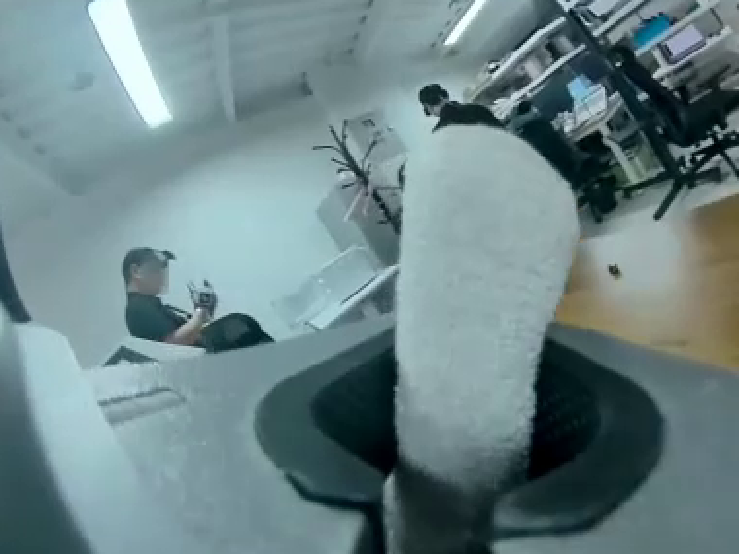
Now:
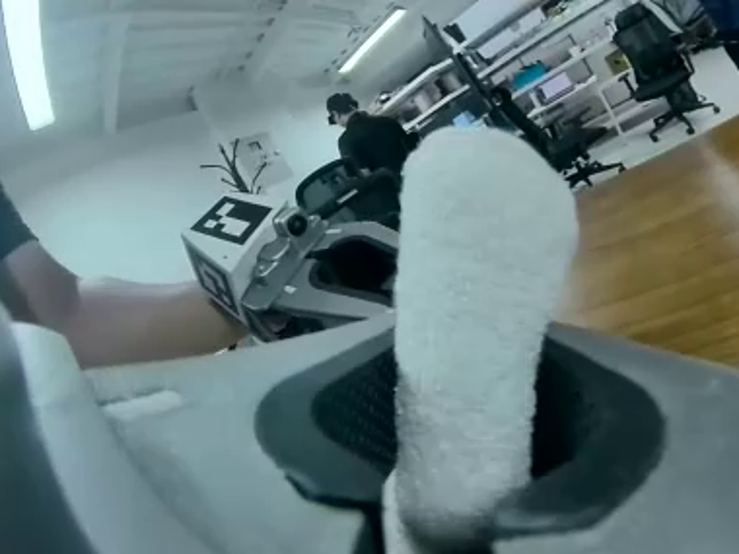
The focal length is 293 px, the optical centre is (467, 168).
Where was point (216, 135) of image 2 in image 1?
[331, 116]
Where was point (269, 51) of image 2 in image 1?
[373, 31]
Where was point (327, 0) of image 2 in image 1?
out of view
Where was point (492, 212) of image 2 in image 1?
moved
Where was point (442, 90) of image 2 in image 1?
[553, 54]
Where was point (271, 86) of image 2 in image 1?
[380, 65]
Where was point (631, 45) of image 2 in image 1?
out of view
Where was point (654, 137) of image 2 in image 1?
out of view
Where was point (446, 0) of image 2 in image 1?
out of view
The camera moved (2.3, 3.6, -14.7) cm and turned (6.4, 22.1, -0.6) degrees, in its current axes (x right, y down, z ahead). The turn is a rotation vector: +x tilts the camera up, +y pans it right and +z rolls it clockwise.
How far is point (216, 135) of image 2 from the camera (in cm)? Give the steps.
Same point in image 1: (331, 116)
Lens distortion: too large to triangulate
Estimated depth ≈ 237.5 cm
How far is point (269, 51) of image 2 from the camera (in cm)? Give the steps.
Same point in image 1: (373, 31)
Lens distortion: too large to triangulate
Estimated depth ≈ 252.5 cm
